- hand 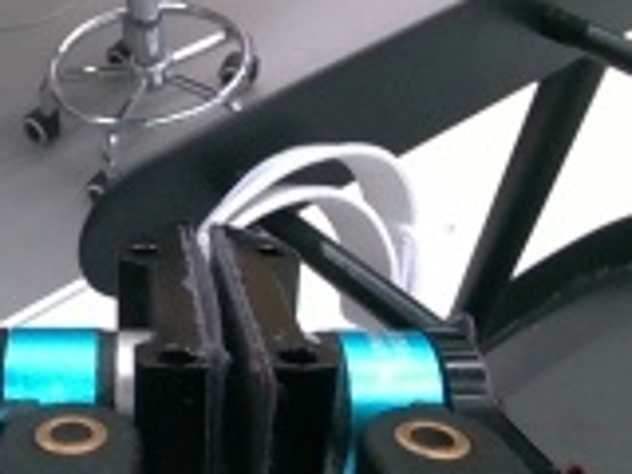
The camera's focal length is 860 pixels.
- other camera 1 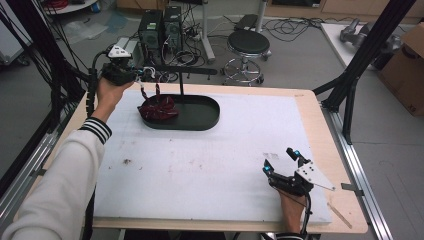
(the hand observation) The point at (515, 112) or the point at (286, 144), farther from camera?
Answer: The point at (515, 112)
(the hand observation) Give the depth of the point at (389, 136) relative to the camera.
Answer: 5.1 inches
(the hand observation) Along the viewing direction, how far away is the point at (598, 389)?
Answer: 12.8 inches
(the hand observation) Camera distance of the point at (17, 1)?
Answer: 67.8 inches
